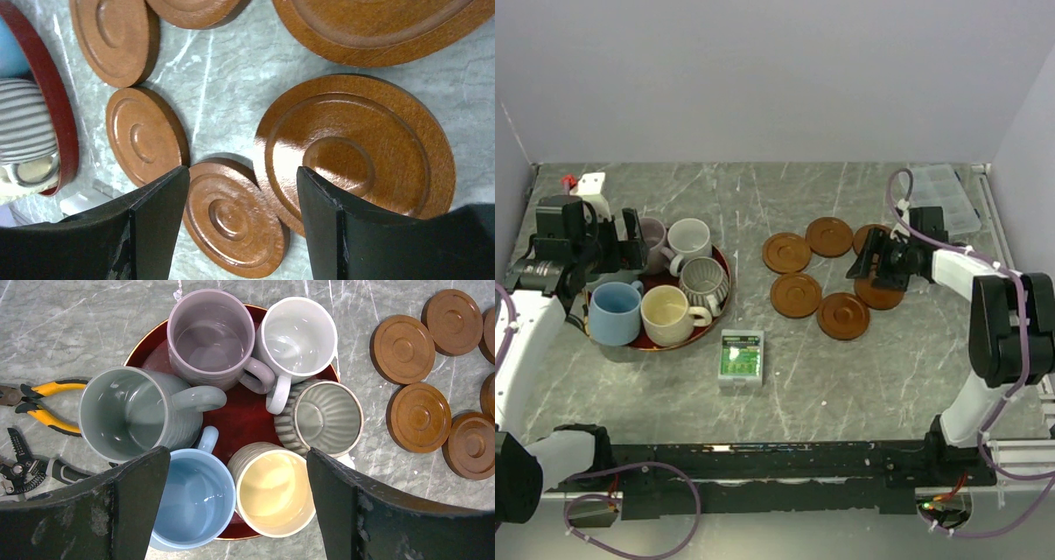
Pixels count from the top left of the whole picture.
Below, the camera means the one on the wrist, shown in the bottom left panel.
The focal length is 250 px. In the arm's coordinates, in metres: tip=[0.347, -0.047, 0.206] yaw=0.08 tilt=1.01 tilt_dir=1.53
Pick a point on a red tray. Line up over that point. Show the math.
Red tray: pixel (236, 420)
Spot straight below the gripper: (215, 450)
Offset right in the picture ≈ 0.027 m
Offset up in the picture ≈ 0.041 m
Picture right, in the arm's axes = (cos(yaw), sin(yaw)) = (cos(0.08), sin(0.08)) = (0.997, 0.080)
Picture up, in the arm's axes = (-sin(yaw), cos(yaw)) = (-0.080, 0.997)
Move = offset right × picture right + offset up × picture up = 0.027 × (0.997, 0.080) + 0.041 × (-0.080, 0.997) = (0.024, 0.043) m
Target = tip + move = (0.347, -0.047) + (0.024, 0.043) = (0.371, -0.004) m
Length of the move = √(0.024² + 0.043²) = 0.049 m
Already lined up (within 0.02 m)? 0.049 ≥ 0.02, so no
